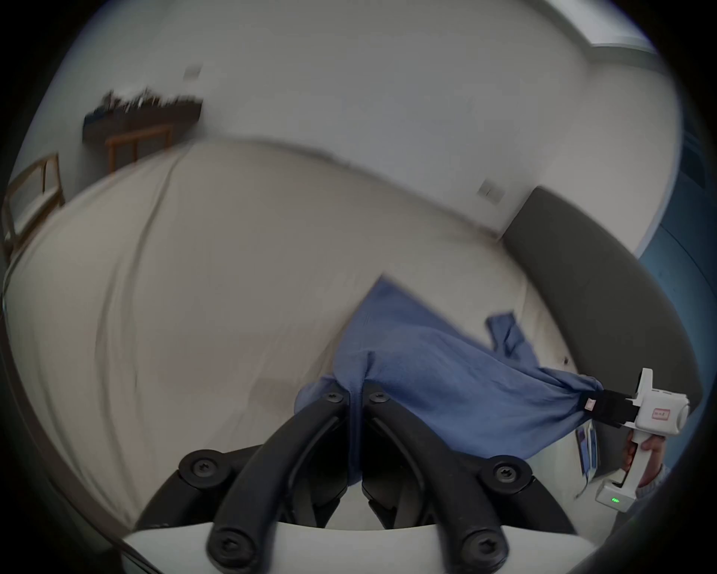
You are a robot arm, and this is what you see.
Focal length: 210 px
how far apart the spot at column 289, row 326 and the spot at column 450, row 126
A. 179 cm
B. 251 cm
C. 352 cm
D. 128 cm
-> D
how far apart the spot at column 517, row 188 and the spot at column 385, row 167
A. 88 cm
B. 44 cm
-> A
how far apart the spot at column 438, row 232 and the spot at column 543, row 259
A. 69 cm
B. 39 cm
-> A
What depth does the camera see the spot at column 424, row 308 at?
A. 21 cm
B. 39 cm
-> B
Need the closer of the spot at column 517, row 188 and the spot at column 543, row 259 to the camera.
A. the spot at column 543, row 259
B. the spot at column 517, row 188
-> A
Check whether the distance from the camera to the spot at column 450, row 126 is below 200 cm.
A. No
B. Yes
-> B
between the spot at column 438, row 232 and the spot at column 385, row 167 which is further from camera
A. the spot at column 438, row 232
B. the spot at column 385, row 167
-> B
